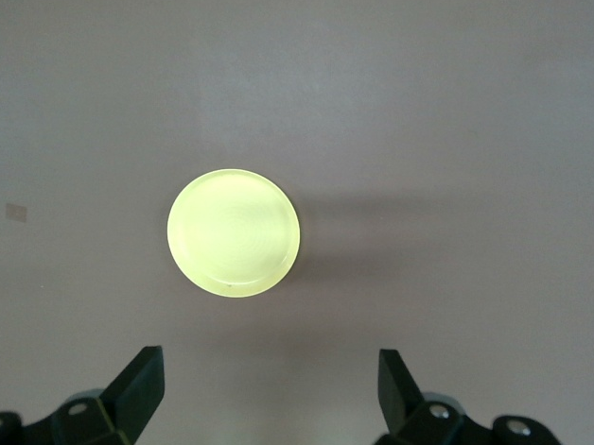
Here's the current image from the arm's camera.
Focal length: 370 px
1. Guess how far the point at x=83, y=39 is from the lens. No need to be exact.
Approximately 0.48 meters.
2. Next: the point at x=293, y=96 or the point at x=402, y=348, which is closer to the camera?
The point at x=293, y=96.
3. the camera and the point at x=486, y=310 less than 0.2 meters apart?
Nope.
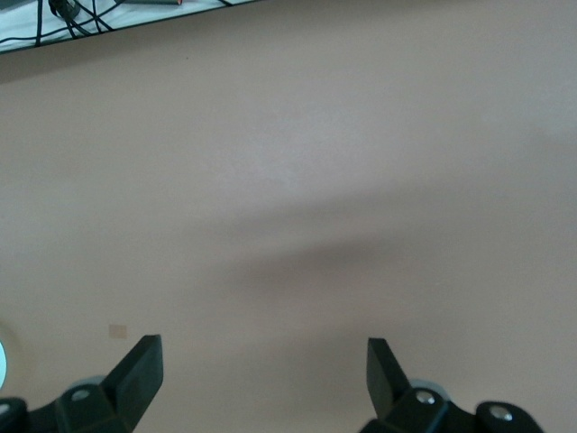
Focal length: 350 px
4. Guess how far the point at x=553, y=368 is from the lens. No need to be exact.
Approximately 0.57 meters.
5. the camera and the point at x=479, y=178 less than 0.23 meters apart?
Nope.
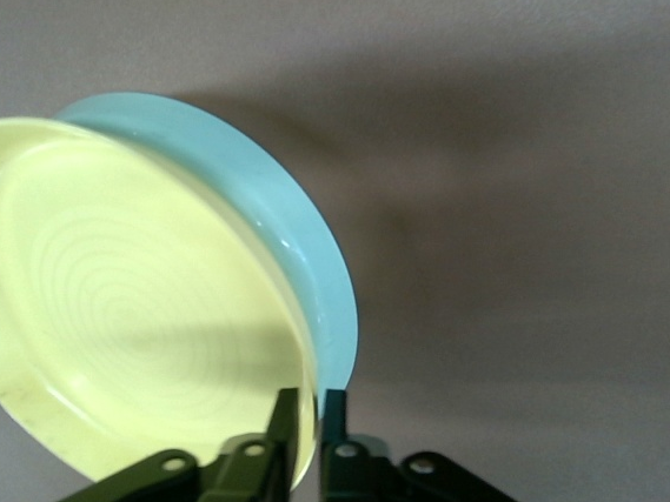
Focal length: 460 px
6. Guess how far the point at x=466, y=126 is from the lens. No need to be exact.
Approximately 0.14 meters.
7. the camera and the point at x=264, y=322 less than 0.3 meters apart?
Yep.
